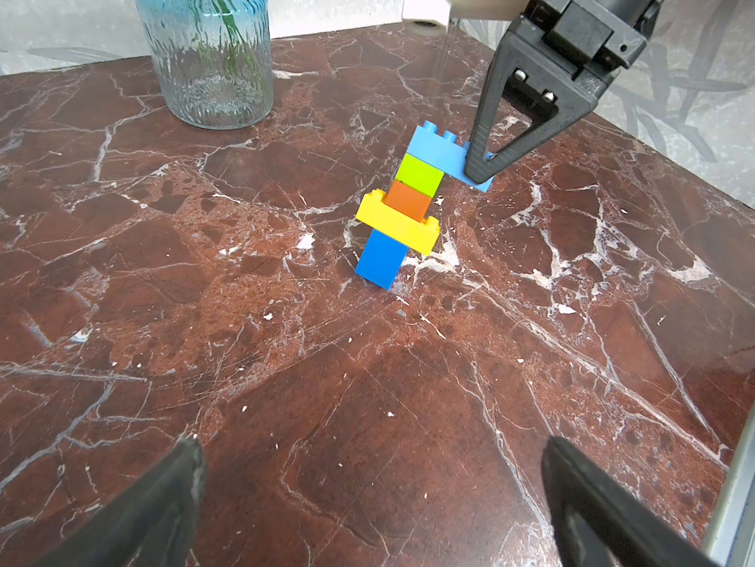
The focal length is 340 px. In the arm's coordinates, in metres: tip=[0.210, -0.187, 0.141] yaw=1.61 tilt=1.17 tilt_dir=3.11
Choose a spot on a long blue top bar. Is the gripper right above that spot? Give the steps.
Long blue top bar: at (437, 146)
Going straight down, the gripper lands at: (336, 511)
Gap right in the image: about 0.053 m
Gap up in the image: about 0.194 m
Image right, in the arm's axes = (cos(yaw), sin(yaw)) = (cos(1.61), sin(1.61)) = (-0.039, 0.999)
Image up, in the arm's axes = (-sin(yaw), cos(yaw)) = (-0.999, -0.039)
Move = gap right * image right + gap up * image up = 0.053 * (-0.039, 0.999) + 0.194 * (-0.999, -0.039) = (-0.196, 0.045) m
Target = tip + move = (0.210, -0.187) + (-0.196, 0.045) = (0.014, -0.142) m
Distance to move = sqrt((-0.196)^2 + 0.045^2) = 0.201 m
Lined up (within 0.02 m)? 0.201 >= 0.02, so no
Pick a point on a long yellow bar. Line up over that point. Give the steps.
Long yellow bar: at (395, 220)
Going straight down, the gripper lands at: (336, 511)
Gap right in the image: about 0.031 m
Gap up in the image: about 0.171 m
Image right, in the arm's axes = (cos(yaw), sin(yaw)) = (cos(1.61), sin(1.61)) = (-0.039, 0.999)
Image up, in the arm's axes = (-sin(yaw), cos(yaw)) = (-0.999, -0.039)
Move = gap right * image right + gap up * image up = 0.031 * (-0.039, 0.999) + 0.171 * (-0.999, -0.039) = (-0.172, 0.024) m
Target = tip + move = (0.210, -0.187) + (-0.172, 0.024) = (0.038, -0.163) m
Distance to move = sqrt((-0.172)^2 + 0.024^2) = 0.174 m
Lined up already (within 0.02 m)? 0.174 >= 0.02, so no
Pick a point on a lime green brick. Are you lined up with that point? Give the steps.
Lime green brick: at (419, 172)
Going straight down, the gripper lands at: (336, 511)
Gap right in the image: about 0.042 m
Gap up in the image: about 0.184 m
Image right, in the arm's axes = (cos(yaw), sin(yaw)) = (cos(1.61), sin(1.61)) = (-0.039, 0.999)
Image up, in the arm's axes = (-sin(yaw), cos(yaw)) = (-0.999, -0.039)
Move = gap right * image right + gap up * image up = 0.042 * (-0.039, 0.999) + 0.184 * (-0.999, -0.039) = (-0.185, 0.035) m
Target = tip + move = (0.210, -0.187) + (-0.185, 0.035) = (0.025, -0.152) m
Distance to move = sqrt((-0.185)^2 + 0.035^2) = 0.188 m
Lined up (within 0.02 m)? 0.188 >= 0.02, so no
